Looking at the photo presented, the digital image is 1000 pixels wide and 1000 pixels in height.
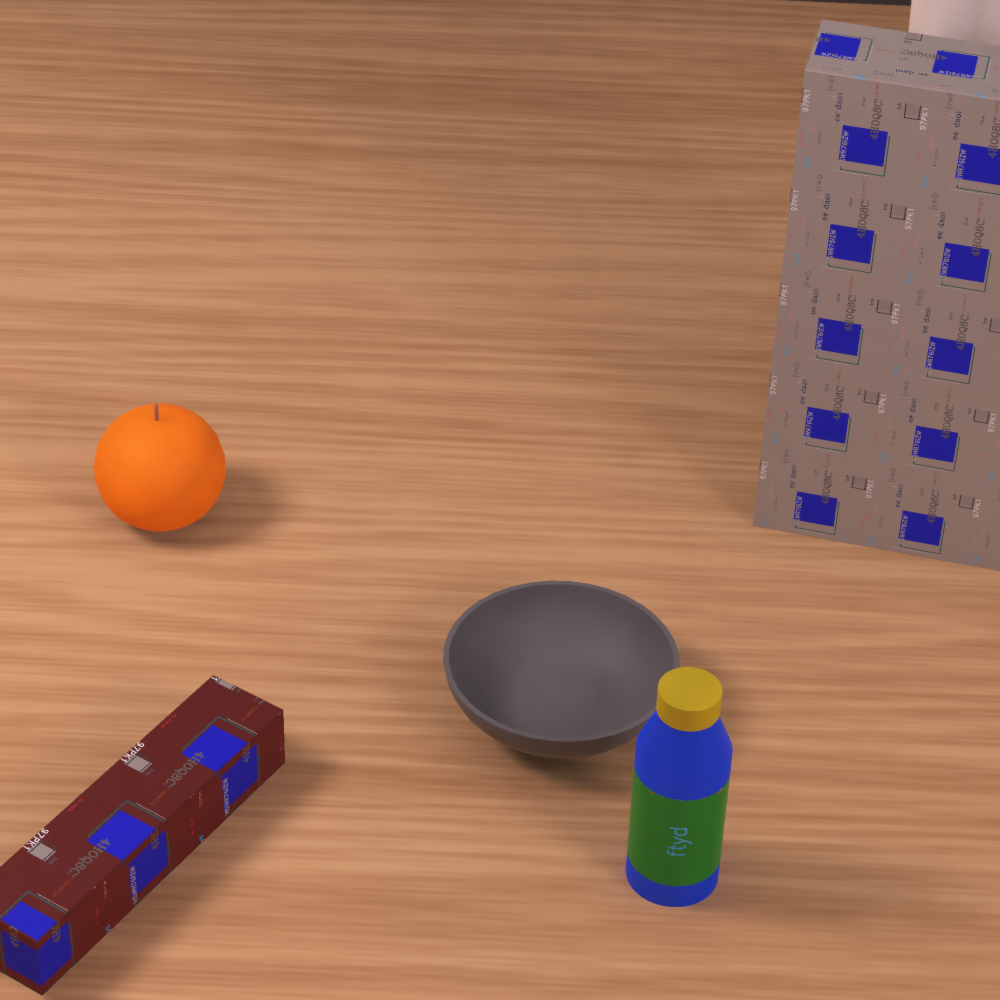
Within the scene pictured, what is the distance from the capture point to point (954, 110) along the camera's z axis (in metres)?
1.35

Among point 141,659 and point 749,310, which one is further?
point 749,310

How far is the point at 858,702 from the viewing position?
4.723 feet

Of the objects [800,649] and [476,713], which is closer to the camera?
[476,713]

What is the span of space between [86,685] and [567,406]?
0.36 meters

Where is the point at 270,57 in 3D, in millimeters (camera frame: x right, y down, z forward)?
(-164, -316, 1941)

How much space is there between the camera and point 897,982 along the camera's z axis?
4.234ft

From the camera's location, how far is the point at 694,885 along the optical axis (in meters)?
1.32

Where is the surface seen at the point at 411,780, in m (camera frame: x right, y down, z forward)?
(-0.045, 0.143, 1.385)

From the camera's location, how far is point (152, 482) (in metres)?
1.49

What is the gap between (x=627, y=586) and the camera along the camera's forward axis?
4.944ft

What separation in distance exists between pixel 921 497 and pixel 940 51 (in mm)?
260

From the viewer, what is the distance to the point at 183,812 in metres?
1.32

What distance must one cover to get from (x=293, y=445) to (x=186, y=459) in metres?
0.12

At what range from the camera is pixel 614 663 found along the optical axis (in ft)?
4.74

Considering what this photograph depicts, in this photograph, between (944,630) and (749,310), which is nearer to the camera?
(944,630)

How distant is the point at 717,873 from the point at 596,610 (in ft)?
0.60
